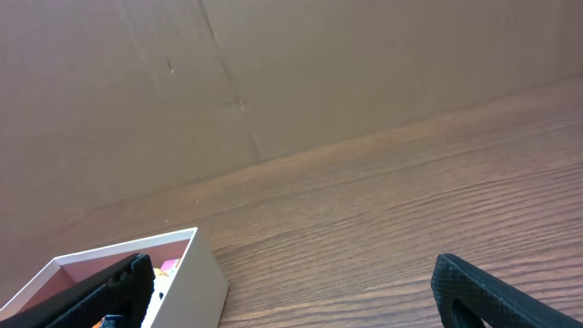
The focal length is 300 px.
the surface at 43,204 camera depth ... 27.2 in
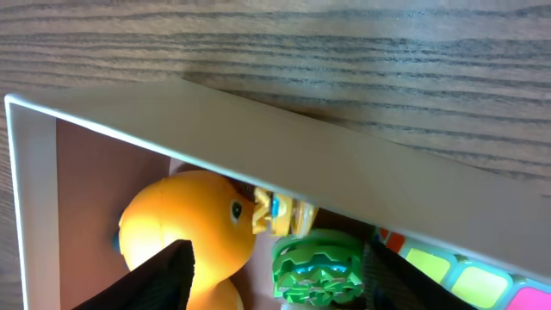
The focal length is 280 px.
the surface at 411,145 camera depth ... 5.7 in
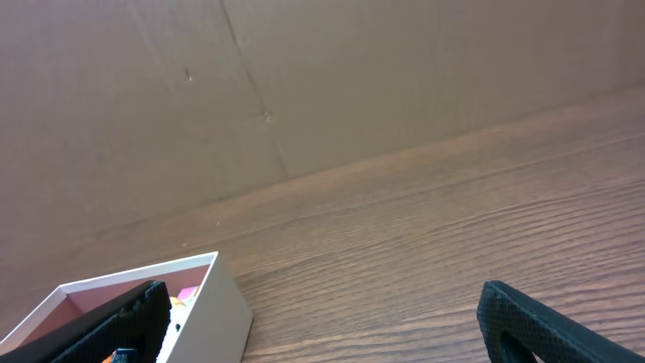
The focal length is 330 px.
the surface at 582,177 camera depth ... 15.3 in
